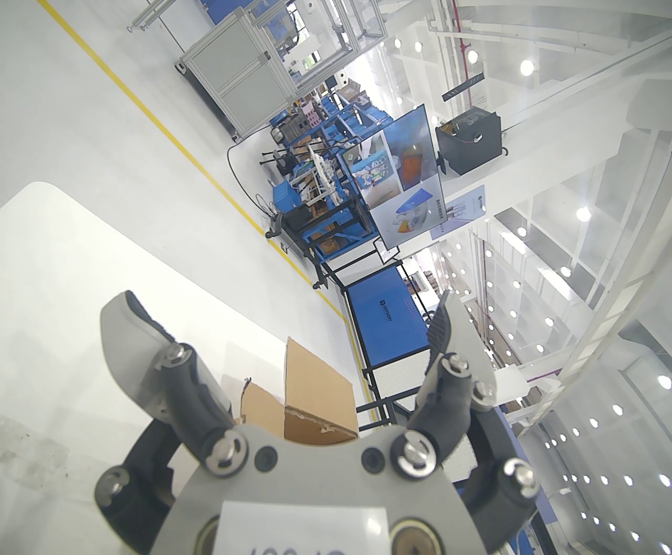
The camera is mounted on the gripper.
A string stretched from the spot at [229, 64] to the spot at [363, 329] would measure 3.51 m.
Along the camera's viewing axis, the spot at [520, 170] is 3.28 m out.
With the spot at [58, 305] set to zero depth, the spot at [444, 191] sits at 3.14 m.
